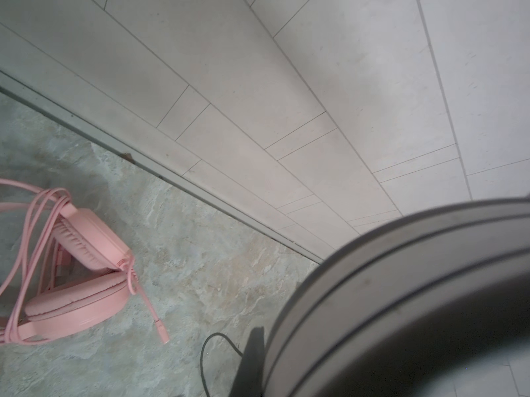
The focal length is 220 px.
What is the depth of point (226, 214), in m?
0.566
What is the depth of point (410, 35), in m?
0.244
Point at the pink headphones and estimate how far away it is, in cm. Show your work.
Position in the image: (68, 308)
Edges: (61, 188), (63, 337)
Apparent size = √((63 − 61)² + (337 − 188)²) = 149 px
Actual size ≈ 17.5 cm
Distance = focal length × actual size ÷ apparent size = 220 × 17.5 ÷ 149 = 25.8 cm
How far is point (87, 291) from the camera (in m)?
0.261
